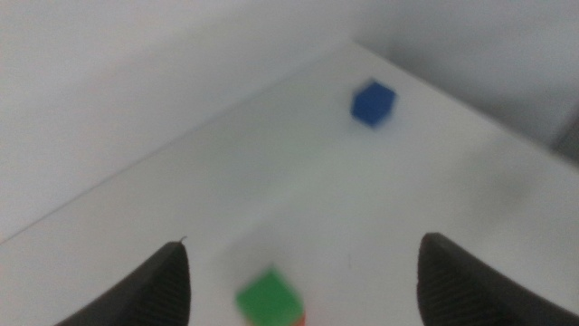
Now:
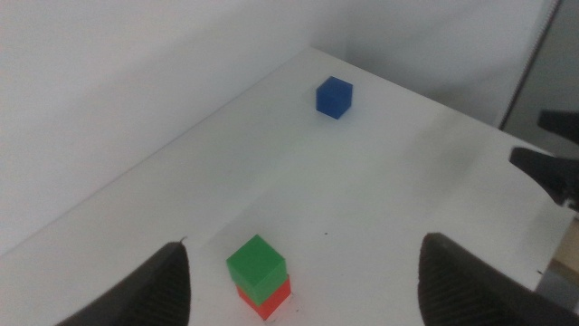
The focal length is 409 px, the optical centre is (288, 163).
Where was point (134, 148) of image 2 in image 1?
[143, 141]
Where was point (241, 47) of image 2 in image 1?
[273, 36]
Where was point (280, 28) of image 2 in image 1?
[319, 17]
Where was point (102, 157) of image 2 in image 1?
[106, 148]
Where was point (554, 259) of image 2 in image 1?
out of view
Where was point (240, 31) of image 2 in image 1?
[274, 17]
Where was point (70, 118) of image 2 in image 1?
[70, 105]
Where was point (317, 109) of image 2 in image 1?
[352, 114]
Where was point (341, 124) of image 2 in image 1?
[377, 136]
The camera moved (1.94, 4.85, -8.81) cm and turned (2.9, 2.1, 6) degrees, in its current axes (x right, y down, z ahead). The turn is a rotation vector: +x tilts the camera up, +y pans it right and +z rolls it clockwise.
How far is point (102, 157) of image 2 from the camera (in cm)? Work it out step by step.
Same point in image 1: (106, 148)
Lens distortion: small
Corrected for the turn = (106, 148) rotated by (-2.9, -2.1, -6) degrees = (88, 189)
Shift in y = 189 - 157 = 32 px
Pixels from centre = 189 - 163 = 26 px
Depth = (focal length × move down - pixels from centre × move ahead) / shift = (409 × 4.85 - 26 × (-8.81)) / 32 = (1983.65 - (-229.06)) / 32 = 2212.71 / 32 = 69.1 cm
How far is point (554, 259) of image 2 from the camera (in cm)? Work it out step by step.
Same point in image 1: out of view, so can't triangulate
Estimated depth ≈ 57.6 cm
